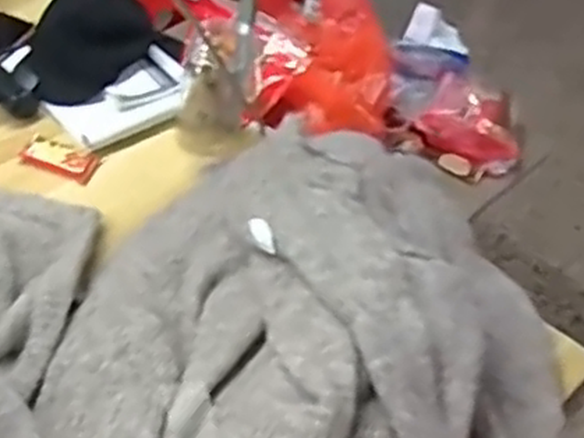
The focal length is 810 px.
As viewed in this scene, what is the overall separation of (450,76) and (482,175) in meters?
0.163

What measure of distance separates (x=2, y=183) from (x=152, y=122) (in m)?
0.209

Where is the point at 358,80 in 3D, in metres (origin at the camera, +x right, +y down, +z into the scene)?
(0.092, -0.204, 1.243)

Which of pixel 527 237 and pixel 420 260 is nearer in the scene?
pixel 420 260

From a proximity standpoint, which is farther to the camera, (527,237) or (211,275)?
(527,237)

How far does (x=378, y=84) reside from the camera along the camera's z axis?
124.4 centimetres

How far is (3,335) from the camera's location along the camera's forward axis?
0.728 m

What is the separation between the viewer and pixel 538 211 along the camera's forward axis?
2092 millimetres

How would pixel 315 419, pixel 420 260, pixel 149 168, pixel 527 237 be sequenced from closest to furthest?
1. pixel 315 419
2. pixel 420 260
3. pixel 149 168
4. pixel 527 237

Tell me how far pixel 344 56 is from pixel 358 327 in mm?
645

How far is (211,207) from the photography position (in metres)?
0.858

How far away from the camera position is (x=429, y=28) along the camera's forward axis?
1.408m

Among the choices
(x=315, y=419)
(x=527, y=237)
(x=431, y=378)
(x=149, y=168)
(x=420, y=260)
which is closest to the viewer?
(x=315, y=419)

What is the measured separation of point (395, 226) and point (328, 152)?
0.111 meters

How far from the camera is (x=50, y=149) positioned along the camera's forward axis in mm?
964

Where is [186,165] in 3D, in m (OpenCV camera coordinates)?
(-0.134, -0.068, 1.016)

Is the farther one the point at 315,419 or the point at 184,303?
the point at 184,303

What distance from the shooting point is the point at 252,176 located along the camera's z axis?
0.860m

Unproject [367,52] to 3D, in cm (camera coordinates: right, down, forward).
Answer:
(10.5, -24.6, 125.2)

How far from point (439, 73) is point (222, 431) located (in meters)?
0.830

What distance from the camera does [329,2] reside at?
1.282 meters

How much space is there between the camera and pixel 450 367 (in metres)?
0.720

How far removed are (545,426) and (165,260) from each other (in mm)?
387
